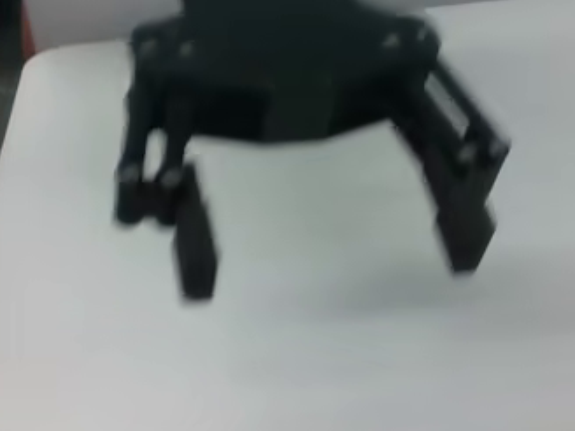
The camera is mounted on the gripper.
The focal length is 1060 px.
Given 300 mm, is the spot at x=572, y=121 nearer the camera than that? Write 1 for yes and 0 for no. 0
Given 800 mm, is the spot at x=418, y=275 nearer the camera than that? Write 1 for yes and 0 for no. 1
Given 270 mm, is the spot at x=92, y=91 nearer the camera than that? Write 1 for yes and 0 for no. 0
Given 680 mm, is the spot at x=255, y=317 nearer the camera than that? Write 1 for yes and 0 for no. 1
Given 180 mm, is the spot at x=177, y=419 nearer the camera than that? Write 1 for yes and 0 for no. 0
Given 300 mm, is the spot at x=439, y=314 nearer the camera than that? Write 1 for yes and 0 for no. 0
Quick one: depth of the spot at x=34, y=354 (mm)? Looks like 456 mm.
